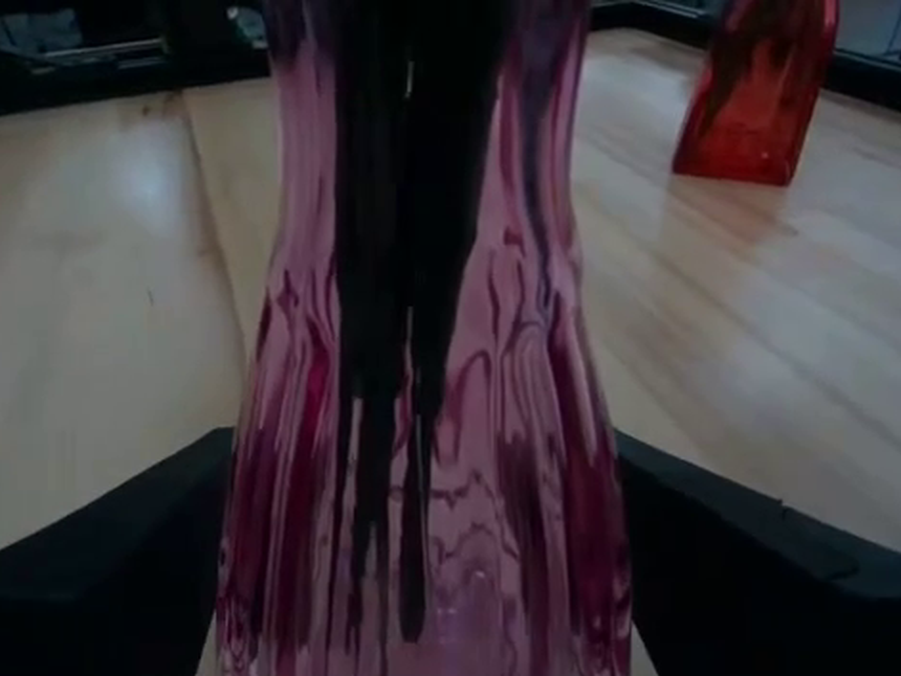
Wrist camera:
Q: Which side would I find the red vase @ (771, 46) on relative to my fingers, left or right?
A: right
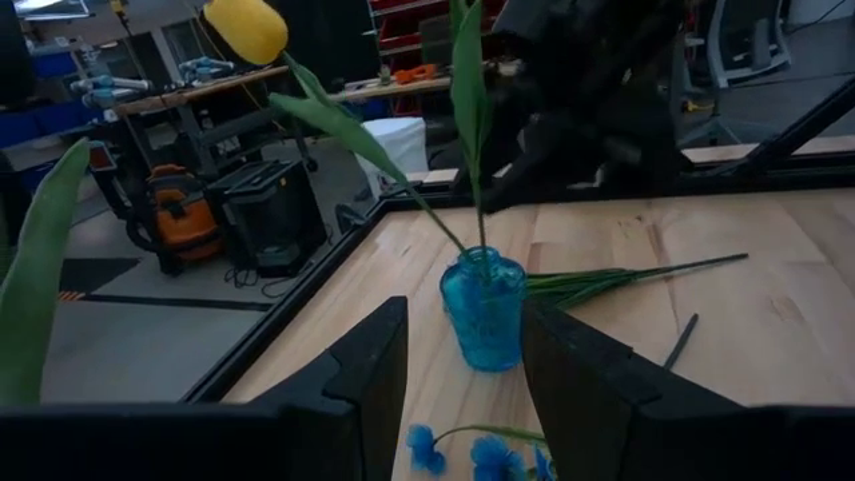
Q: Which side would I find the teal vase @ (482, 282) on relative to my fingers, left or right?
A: right
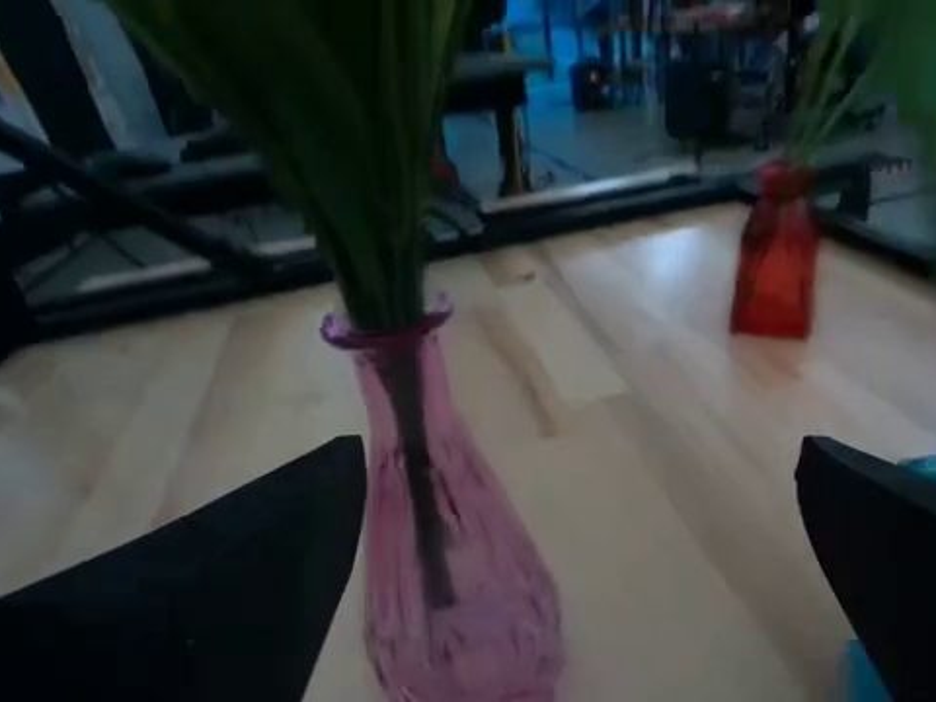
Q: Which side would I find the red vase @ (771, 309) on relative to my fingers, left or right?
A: right
